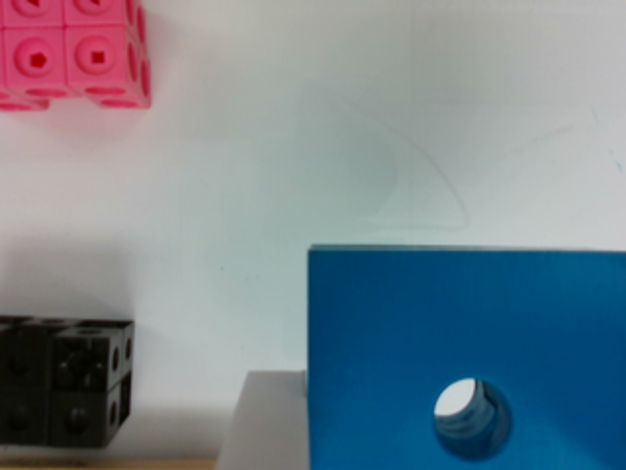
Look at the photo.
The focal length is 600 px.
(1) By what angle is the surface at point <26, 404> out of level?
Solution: 6°
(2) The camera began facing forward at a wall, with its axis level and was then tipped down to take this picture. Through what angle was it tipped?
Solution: 86°
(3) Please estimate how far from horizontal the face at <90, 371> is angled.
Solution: 9°
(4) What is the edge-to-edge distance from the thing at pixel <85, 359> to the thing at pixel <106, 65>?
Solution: 0.080 m
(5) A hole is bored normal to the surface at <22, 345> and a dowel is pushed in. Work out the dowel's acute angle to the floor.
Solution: 82°
